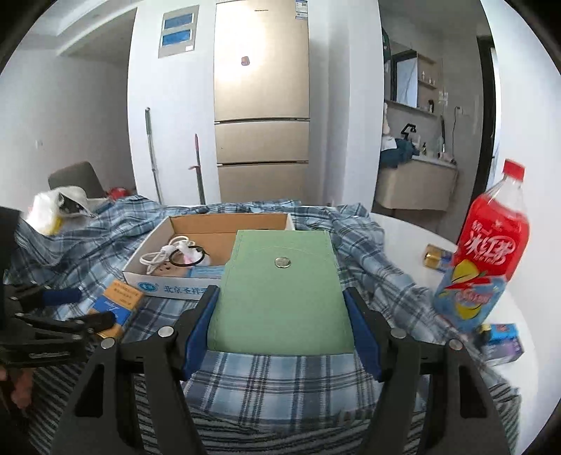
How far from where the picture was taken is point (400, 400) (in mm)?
40

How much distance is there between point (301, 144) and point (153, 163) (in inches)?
50.45

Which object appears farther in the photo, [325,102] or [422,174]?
[325,102]

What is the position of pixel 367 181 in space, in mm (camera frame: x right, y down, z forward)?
(585, -350, 1323)

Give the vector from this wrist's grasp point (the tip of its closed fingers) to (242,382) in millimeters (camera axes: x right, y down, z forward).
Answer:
(-35, 102, 34)

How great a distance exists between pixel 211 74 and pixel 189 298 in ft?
5.571

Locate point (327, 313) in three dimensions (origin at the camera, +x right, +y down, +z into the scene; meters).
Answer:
(0.024, 0.041, 0.102)

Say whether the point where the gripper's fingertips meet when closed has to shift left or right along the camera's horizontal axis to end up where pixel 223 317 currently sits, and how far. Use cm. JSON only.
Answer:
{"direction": "left", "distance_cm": 2.9}

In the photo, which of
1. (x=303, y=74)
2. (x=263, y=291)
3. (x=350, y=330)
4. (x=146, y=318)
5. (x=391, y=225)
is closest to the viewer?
(x=350, y=330)

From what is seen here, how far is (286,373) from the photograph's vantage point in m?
0.173

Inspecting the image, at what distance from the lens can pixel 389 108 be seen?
56.43 inches

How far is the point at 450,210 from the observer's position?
1564 millimetres

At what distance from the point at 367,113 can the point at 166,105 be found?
1.508m

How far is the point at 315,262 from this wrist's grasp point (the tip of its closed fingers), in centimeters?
2.8

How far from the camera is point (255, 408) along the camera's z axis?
14.0 cm

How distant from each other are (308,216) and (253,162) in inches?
32.81

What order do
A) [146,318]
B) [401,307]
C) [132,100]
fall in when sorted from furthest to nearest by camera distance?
[132,100] > [146,318] > [401,307]

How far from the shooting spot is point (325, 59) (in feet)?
4.147

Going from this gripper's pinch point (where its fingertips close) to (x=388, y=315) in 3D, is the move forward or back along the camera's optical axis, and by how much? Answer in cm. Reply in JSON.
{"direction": "forward", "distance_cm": 7.1}

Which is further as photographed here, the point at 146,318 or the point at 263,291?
the point at 146,318

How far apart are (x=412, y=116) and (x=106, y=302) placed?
2.212m

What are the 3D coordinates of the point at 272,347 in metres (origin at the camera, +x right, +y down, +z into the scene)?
(-0.003, 0.052, 0.089)

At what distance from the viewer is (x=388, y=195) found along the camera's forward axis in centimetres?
139.2

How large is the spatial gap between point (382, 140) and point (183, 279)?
56.66 inches

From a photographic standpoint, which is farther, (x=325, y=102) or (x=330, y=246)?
(x=325, y=102)

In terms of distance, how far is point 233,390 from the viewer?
0.154m

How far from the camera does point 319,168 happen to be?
1726 millimetres
